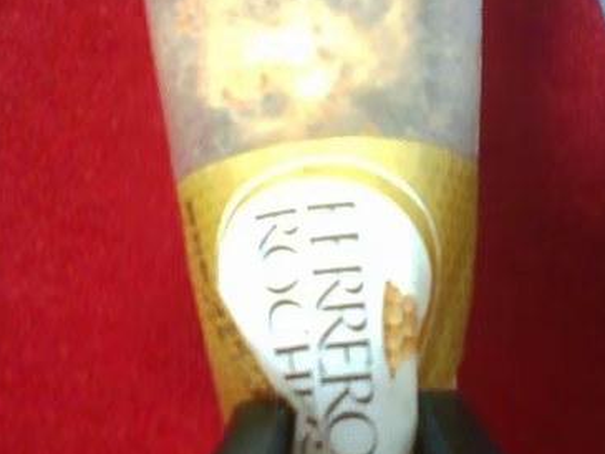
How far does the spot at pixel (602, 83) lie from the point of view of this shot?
Estimated at 18.7 cm.
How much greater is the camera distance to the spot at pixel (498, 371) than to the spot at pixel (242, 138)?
The gap is 6.9 cm.
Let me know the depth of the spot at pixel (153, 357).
Approximately 18.8 cm.
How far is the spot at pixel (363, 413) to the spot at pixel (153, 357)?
That's roughly 9.1 cm.
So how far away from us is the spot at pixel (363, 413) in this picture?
10.3 cm.
